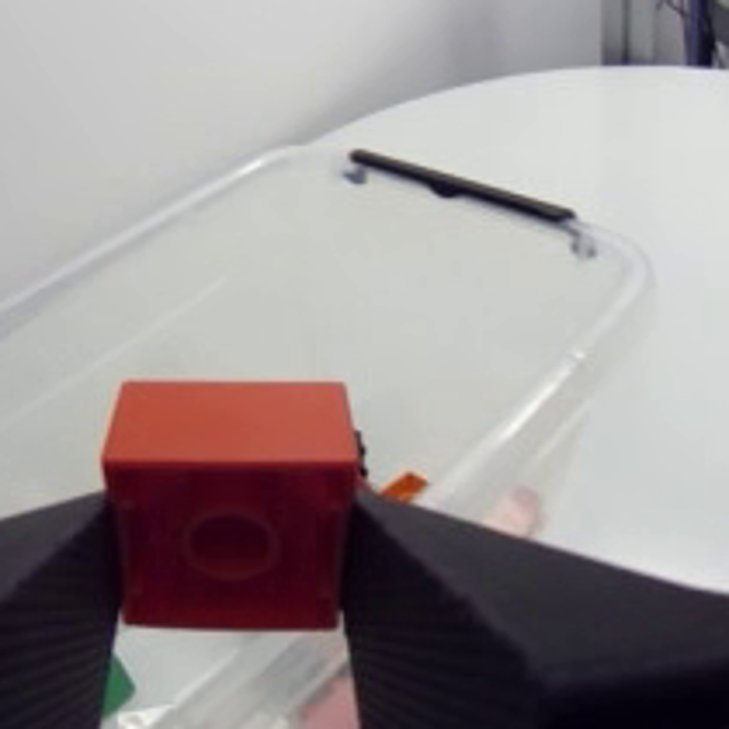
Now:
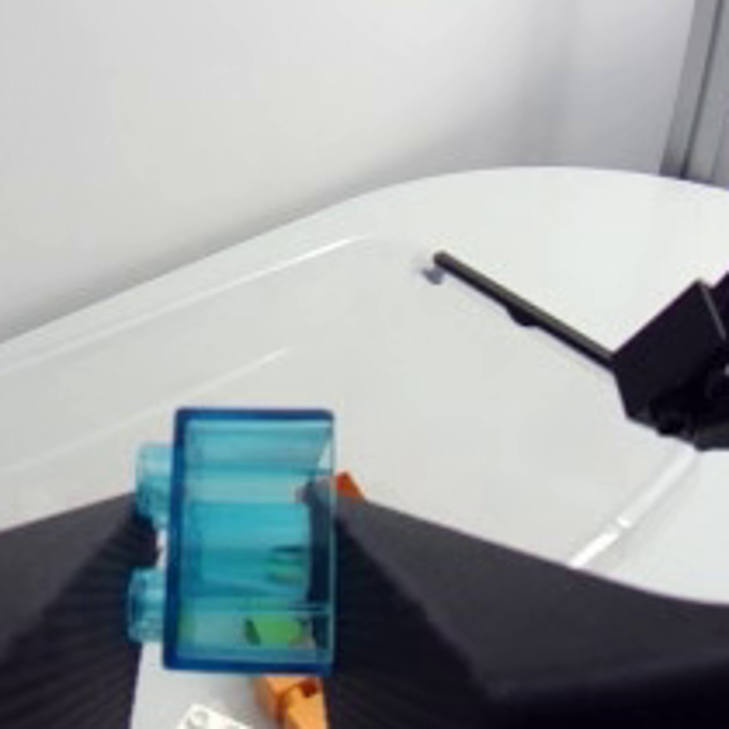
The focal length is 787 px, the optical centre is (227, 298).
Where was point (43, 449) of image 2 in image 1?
[3, 415]
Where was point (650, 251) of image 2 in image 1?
[613, 139]
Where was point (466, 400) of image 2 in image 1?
[417, 290]
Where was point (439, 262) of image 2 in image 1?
[358, 159]
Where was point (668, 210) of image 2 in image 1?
[625, 99]
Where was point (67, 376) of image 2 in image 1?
[10, 337]
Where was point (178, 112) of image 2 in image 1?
[104, 92]
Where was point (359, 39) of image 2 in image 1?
out of view
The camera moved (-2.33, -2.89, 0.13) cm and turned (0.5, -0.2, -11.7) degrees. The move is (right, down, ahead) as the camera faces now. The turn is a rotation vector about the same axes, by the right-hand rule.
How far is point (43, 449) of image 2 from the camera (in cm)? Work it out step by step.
In image 1: (3, 415)
Lens distortion: too large to triangulate
Estimated depth ≈ 29.7 cm
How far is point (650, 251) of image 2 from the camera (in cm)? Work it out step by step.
In image 1: (613, 139)
Lens distortion: too large to triangulate
Estimated depth ≈ 69.8 cm
